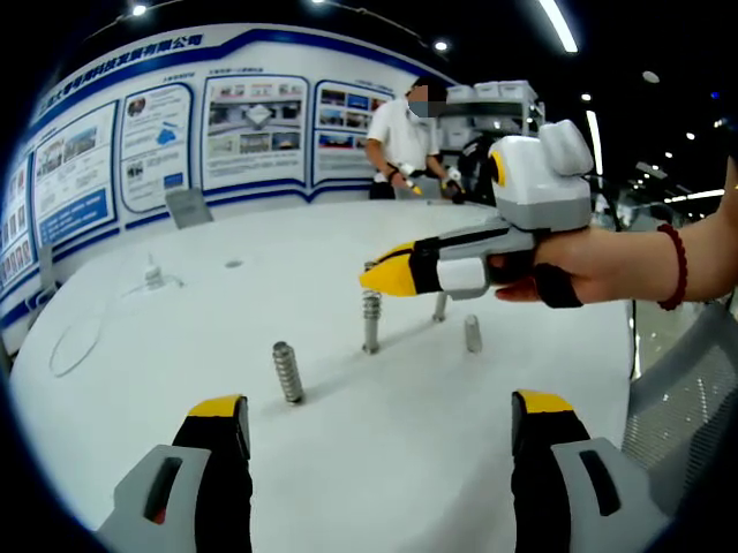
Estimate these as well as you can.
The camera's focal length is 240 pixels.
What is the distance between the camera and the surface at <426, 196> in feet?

5.0 ft.

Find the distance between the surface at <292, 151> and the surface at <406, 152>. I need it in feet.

3.7 ft.

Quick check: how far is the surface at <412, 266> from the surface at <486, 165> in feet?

8.2 ft.

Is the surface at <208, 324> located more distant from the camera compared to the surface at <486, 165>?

Nope.

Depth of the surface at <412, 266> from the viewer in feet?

0.5 ft.

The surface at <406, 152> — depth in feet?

4.4 ft.

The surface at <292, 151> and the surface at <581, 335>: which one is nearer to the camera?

The surface at <581, 335>.

